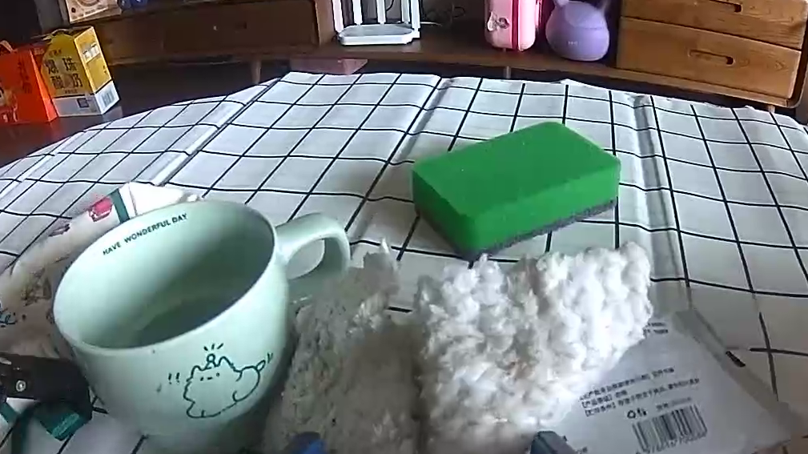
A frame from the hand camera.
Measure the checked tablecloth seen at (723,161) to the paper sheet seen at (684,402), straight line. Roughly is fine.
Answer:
28 centimeters
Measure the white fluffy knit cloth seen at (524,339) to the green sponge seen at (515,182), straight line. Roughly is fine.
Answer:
16 centimeters
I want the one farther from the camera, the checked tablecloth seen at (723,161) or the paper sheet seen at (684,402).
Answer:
The checked tablecloth
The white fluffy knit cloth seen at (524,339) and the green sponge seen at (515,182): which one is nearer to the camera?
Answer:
The white fluffy knit cloth
